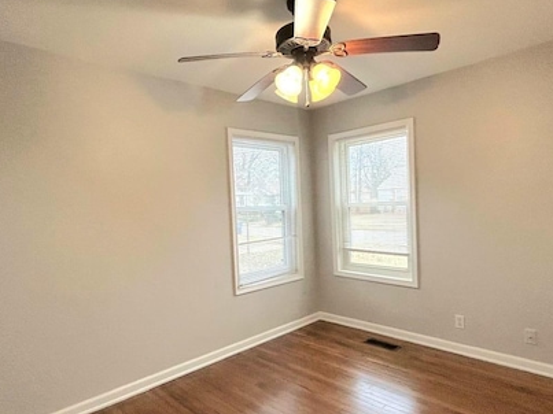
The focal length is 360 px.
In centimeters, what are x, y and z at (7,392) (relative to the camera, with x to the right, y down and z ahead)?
(-164, 114, 214)

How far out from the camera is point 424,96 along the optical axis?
128 inches

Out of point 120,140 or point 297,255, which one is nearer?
point 120,140

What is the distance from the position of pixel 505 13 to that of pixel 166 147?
2.45 metres

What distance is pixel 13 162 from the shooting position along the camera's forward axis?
2.22 meters

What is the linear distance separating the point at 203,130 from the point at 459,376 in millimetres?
2864

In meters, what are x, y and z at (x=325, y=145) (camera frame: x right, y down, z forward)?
(0.55, -0.67, 4.04)

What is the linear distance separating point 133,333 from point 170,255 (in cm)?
66

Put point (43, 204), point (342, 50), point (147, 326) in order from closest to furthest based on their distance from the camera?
point (342, 50) → point (43, 204) → point (147, 326)

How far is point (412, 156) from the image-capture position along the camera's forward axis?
11.0 feet

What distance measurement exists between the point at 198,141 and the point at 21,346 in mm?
1946

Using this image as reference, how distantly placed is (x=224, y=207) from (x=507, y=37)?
249 centimetres

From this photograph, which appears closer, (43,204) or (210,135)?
(43,204)

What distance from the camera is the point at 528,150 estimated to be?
270cm

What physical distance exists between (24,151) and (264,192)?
6.91 ft

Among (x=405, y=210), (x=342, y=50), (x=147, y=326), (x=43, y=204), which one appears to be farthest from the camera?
(x=405, y=210)

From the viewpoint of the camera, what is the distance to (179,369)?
115 inches

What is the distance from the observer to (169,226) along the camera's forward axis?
9.66 ft

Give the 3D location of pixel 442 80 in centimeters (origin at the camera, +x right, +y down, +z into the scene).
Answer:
(142, -108, 314)

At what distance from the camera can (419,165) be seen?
3330 millimetres

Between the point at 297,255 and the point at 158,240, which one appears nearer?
the point at 158,240

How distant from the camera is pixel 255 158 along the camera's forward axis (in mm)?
3732

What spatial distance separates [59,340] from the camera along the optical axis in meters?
2.36
